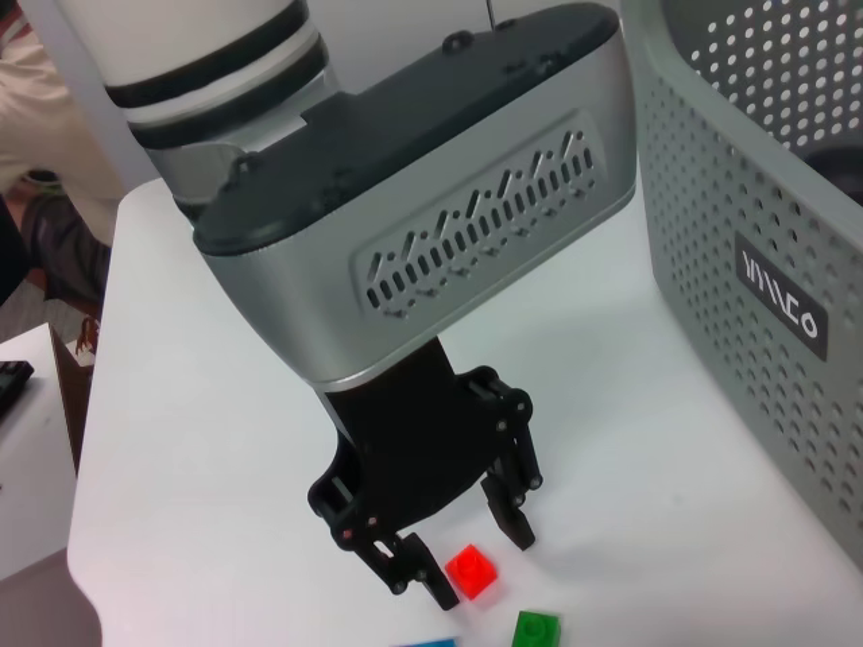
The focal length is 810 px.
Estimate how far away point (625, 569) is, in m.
0.329
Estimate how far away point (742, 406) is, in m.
0.348
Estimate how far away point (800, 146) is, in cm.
45.4
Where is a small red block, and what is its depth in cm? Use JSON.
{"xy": [472, 572], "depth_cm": 34.1}
